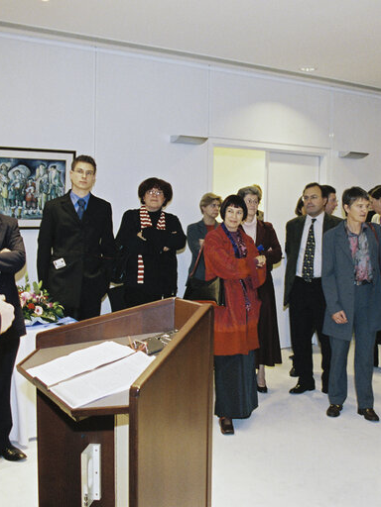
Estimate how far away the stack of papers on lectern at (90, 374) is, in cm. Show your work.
Opposite edges: (55, 396), (154, 356)
Actual size ≈ 33.2 cm
Size in the image = √((154 − 55)² + (396 − 356)²) = 107 px
Focal length ≈ 500 px
Depth = focal length × actual size ÷ size in the image = 500 × 33.2 ÷ 107 = 155.1 cm
